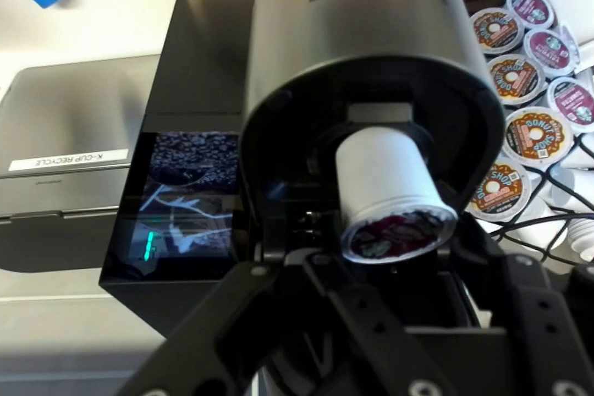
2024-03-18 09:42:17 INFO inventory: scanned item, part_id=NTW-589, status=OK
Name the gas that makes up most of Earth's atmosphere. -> Nitrogen
Now find how far the white K-cup pod seen at <380, 170> is from the lit screen seen at <187, 176>. Use cm. -> Roughly 15.6 cm.
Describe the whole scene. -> A black and silver coffee machine with a lit display stands in the middle, and a white single-serve pod is positioned in front of it above black gripper parts. To the left is a silver bin with a white label, and to the right are many coffee pods with printed lids in a black wire holder.
Seen from the camera, which is farther off, the lit screen seen at <187, 176> or the white K-cup pod seen at <380, 170>? -> The lit screen.
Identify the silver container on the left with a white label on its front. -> It is a bin labeled for K-Cup recycling.
the white K-cup pod seen at <380, 170>, width
Use cm. -> Roughly 3.5 cm.
I'd like the real length of the white K-cup pod seen at <380, 170>, please. Use cm. -> Roughly 5.2 cm.
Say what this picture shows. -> A white coffee pod is held by a black gripper in front of a coffee machine, with more pods in a wire holder to the right.
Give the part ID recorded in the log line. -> NTW-589
